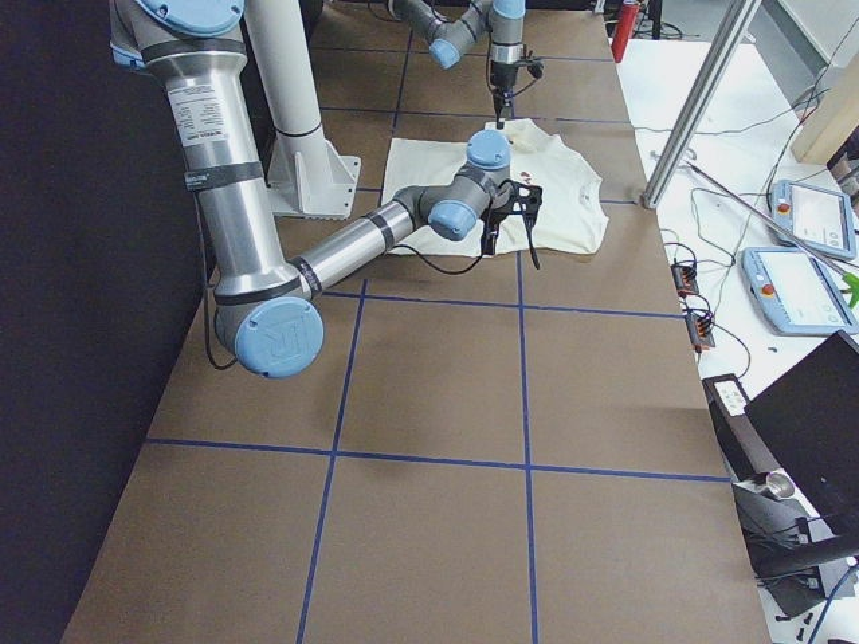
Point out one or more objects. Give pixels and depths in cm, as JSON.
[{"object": "aluminium frame post", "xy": [695, 110], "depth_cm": 117.4}, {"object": "small black electronics box", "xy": [683, 275], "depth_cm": 138.0}, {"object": "black device with steel cup", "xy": [787, 542], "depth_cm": 97.9}, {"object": "black monitor", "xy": [807, 420], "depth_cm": 87.4}, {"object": "red cylinder", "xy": [628, 20], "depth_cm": 196.4}, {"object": "metal reacher grabber stick", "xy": [840, 259], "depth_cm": 144.7}]
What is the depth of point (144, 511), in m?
0.955
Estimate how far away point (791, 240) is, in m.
1.456
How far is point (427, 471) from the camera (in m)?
0.999
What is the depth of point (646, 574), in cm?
89.3
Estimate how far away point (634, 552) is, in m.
0.914
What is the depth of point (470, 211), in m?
0.843
